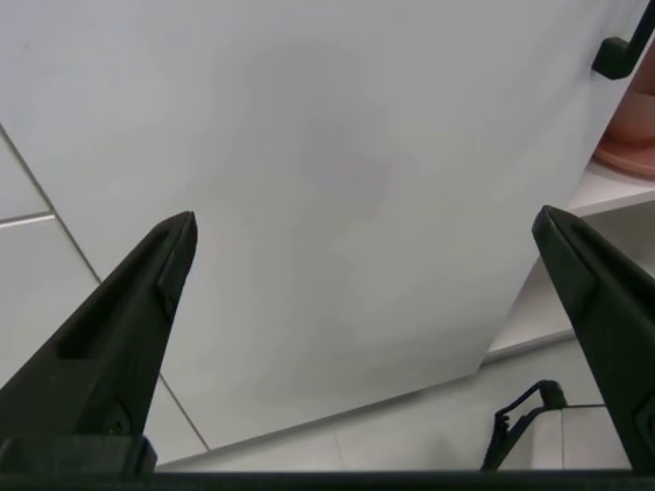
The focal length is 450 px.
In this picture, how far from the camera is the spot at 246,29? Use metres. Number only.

0.194

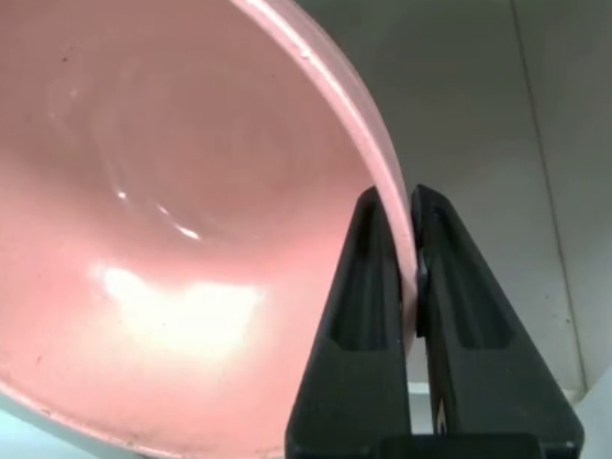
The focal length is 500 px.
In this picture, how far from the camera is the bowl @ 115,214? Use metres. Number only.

0.168

